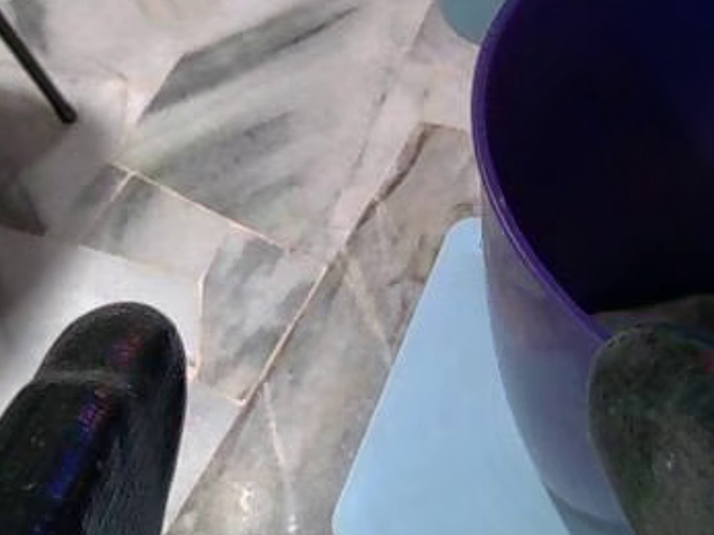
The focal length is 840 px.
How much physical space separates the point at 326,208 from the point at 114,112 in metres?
0.353

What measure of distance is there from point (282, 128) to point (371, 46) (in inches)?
7.45

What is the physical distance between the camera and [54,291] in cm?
100.5

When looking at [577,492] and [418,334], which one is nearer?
[577,492]

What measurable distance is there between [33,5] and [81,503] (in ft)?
4.580

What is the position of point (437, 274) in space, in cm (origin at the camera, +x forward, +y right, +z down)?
(64.2, 6.1, 0.5)

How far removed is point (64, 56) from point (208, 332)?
1.777ft

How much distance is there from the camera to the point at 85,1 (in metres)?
1.294

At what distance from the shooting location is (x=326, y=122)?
111.9 centimetres

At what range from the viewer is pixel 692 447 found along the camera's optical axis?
0.262 ft

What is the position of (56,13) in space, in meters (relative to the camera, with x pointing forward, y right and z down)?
(1.284, -0.467, -0.396)

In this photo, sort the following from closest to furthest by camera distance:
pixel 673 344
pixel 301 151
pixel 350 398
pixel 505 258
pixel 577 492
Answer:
pixel 673 344 < pixel 505 258 < pixel 577 492 < pixel 350 398 < pixel 301 151

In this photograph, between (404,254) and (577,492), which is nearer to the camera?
(577,492)

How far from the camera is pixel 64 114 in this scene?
3.755 ft

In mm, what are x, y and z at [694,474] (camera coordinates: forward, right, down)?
(78, 31, 19)

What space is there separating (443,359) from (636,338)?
1.652 ft

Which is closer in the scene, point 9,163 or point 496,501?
point 496,501

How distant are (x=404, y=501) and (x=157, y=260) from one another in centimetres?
56.4

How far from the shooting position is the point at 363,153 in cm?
108.5

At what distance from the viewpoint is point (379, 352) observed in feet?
3.059

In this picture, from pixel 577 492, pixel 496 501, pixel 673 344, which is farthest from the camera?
pixel 496 501

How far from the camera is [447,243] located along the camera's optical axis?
0.658 m

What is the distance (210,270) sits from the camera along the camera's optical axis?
1.006m
